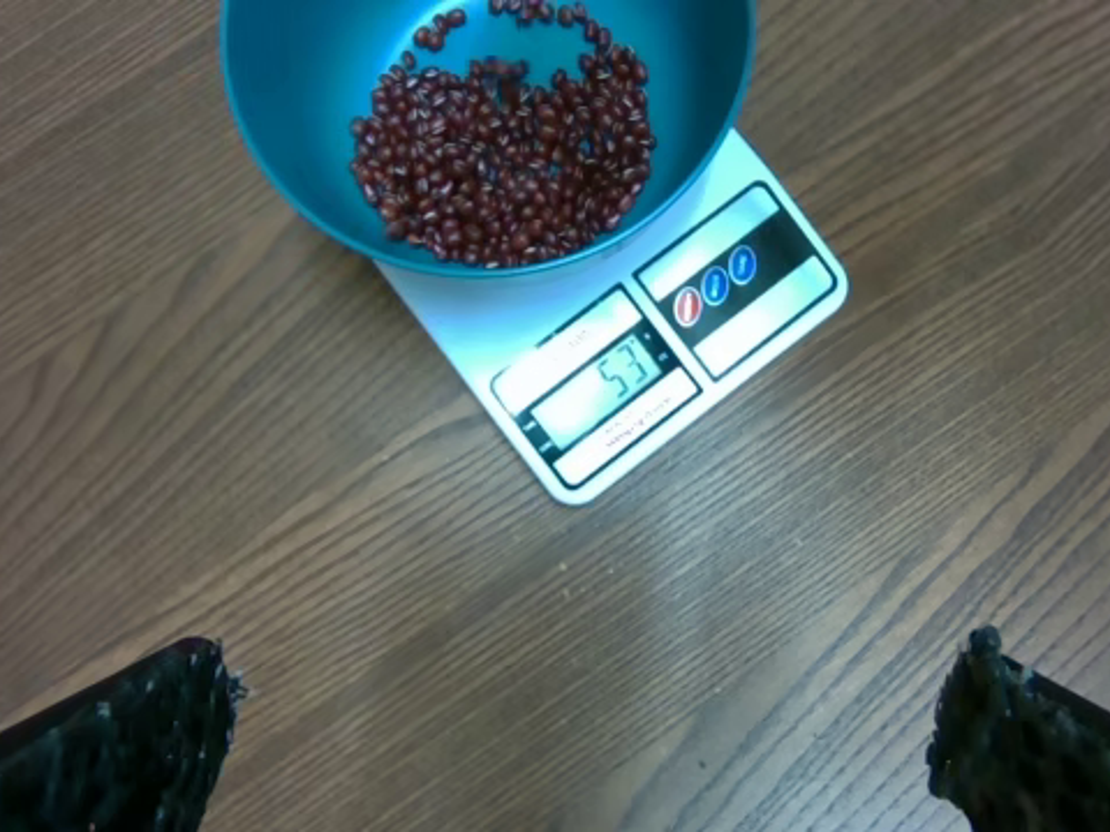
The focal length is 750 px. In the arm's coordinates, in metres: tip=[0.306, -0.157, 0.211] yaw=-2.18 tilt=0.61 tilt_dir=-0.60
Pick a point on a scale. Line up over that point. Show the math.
Scale: pixel (662, 368)
Going straight down, the gripper lands at: (598, 581)
Gap right in the image ≈ 0.025 m
Gap up in the image ≈ 0.086 m
Image right, in the arm's axes = (cos(yaw), sin(yaw)) = (cos(-2.18), sin(-2.18)) = (-0.572, -0.820)
Image up, in the arm's axes = (-sin(yaw), cos(yaw)) = (0.820, -0.572)
Move = gap right × image right + gap up × image up = 0.025 × (-0.572, -0.820) + 0.086 × (0.820, -0.572) = (0.056, -0.070) m
Goal = tip + move = (0.306, -0.157) + (0.056, -0.070) = (0.362, -0.227) m
Length of the move = √(0.056² + (-0.070)²) = 0.090 m
Lined up to begin with (within 0.02 m)? 0.090 ≥ 0.02, so no
